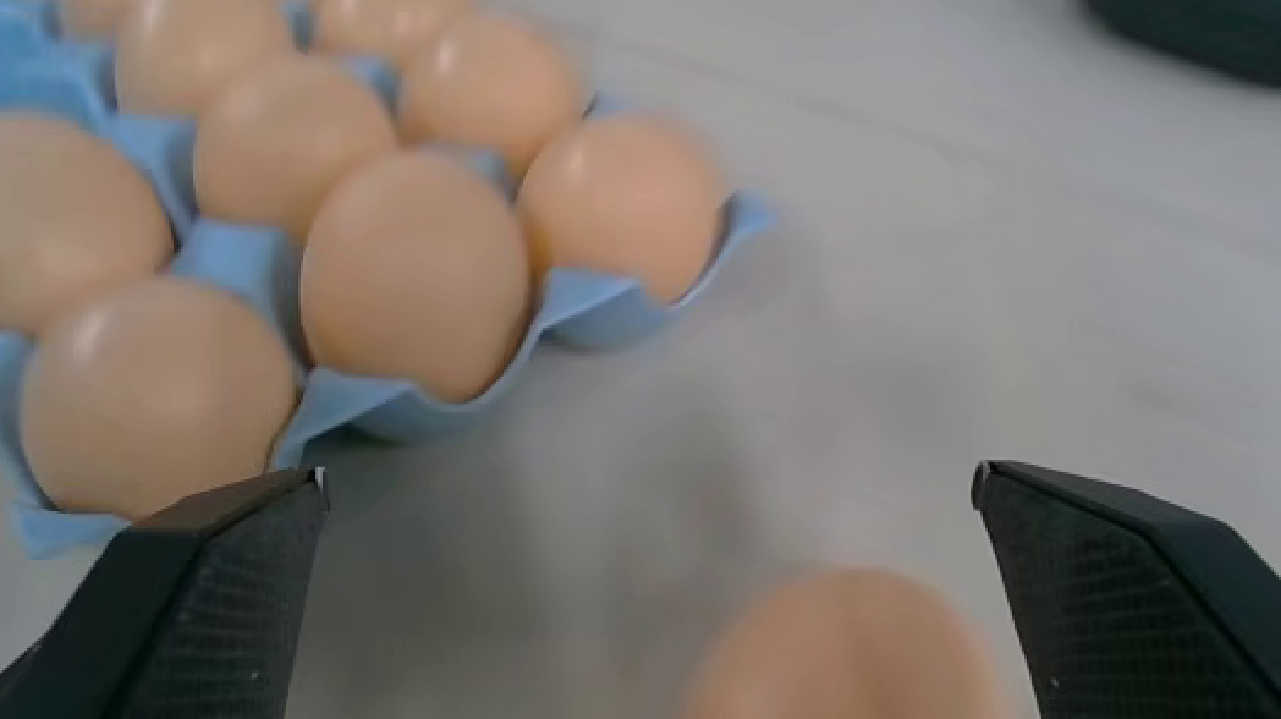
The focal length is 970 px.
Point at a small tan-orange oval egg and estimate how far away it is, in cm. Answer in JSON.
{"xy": [157, 404], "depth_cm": 15.2}
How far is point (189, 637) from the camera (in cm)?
6.8
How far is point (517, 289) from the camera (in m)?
0.181
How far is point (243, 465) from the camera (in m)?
0.158
